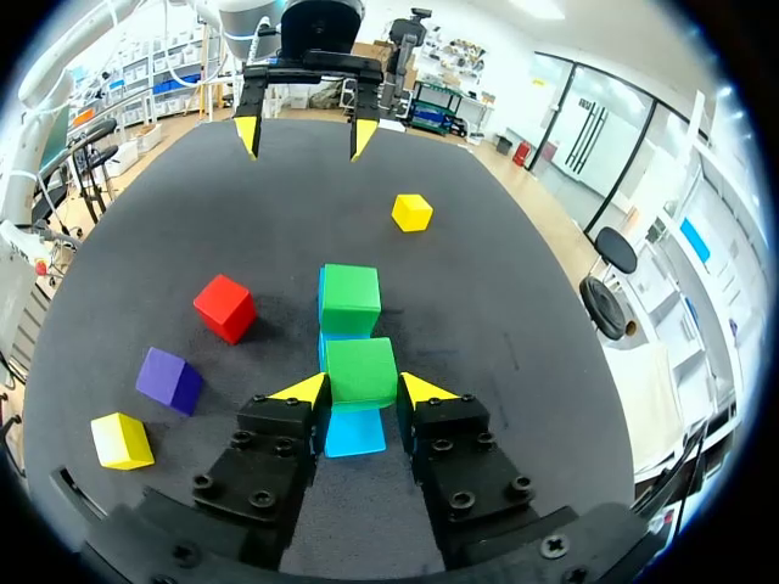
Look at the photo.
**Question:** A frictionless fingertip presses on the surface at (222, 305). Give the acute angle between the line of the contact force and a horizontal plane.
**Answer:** About 89°

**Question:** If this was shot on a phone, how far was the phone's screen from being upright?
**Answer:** About 49°

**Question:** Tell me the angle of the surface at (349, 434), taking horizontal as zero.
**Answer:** About 3°

